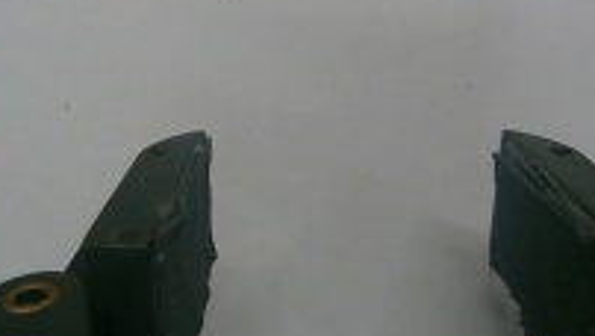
Input: Compute the depth of pixel <349, 249> in camera coordinates. Answer in mm. Digits only.
Output: 125
Input: Compute the depth of pixel <516, 322> in camera coordinates. Answer in mm. Digits only.
Output: 113
Input: Compute the depth of pixel <228, 252> in camera coordinates. Answer in mm. Digits only.
Output: 128
